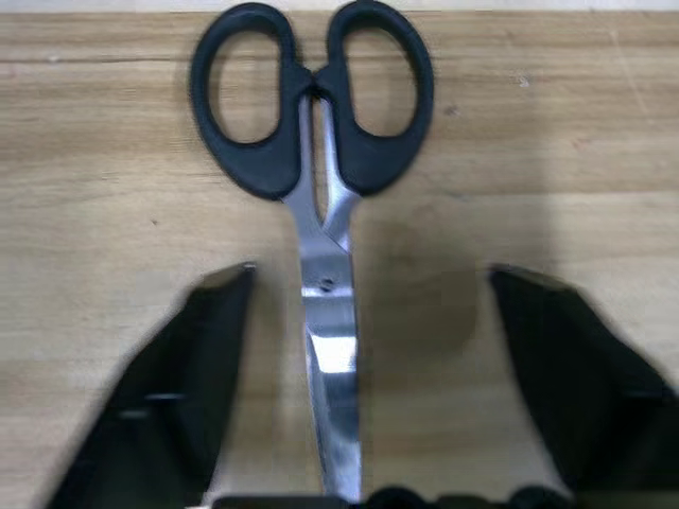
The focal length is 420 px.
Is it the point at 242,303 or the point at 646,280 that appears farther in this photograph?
the point at 646,280

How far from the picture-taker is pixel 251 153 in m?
0.110

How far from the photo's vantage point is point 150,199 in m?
0.114

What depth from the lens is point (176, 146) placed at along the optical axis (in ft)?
0.380

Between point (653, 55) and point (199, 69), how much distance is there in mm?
132

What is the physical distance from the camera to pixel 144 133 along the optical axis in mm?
115

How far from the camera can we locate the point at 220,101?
0.385 feet

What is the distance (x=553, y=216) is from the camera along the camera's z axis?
0.120 m

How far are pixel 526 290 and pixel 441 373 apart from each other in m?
0.034

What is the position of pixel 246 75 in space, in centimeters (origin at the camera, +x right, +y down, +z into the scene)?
(-2.6, -5.1, 11.8)

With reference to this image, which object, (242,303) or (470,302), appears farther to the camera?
(470,302)

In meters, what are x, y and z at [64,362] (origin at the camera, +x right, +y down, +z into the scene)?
(-0.072, 0.028, 0.108)

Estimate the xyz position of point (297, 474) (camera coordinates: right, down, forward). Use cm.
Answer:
(-1.1, 5.7, 10.7)

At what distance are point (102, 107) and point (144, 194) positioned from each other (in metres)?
0.027

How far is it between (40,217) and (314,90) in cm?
8.2

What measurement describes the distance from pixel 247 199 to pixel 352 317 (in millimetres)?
43

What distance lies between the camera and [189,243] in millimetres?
114

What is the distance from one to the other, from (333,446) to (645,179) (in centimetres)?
11.7

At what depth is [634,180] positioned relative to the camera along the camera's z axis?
0.122 meters

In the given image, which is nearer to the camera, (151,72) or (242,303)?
(242,303)

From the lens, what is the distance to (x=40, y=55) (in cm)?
11.5
